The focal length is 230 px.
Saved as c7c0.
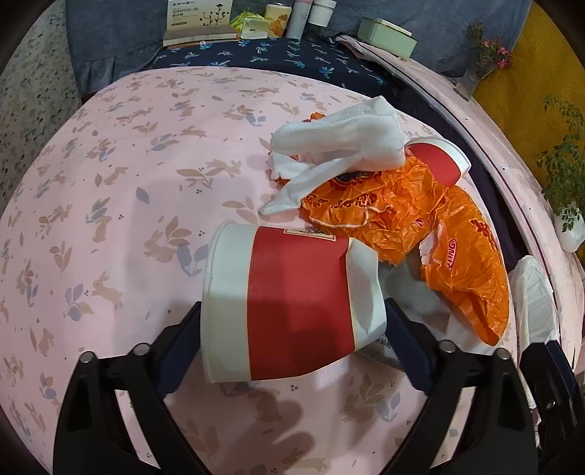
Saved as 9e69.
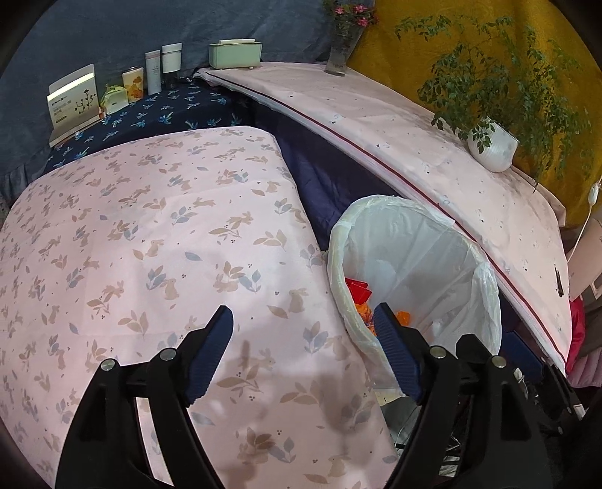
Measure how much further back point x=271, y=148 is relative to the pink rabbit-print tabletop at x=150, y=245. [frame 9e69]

15.5 cm

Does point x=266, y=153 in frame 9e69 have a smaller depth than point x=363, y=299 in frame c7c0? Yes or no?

no

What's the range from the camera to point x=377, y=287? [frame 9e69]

42.7 cm

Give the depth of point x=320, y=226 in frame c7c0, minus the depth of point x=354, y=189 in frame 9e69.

-45.1 cm

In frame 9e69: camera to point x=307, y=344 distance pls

18.3 cm

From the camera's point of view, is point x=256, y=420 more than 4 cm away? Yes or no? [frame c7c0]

yes

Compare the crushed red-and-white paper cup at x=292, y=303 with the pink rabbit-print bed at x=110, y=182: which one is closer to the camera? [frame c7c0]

the crushed red-and-white paper cup

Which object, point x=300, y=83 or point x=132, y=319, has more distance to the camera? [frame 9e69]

point x=300, y=83

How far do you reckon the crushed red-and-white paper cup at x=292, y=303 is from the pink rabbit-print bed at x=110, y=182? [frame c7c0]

18.2 cm

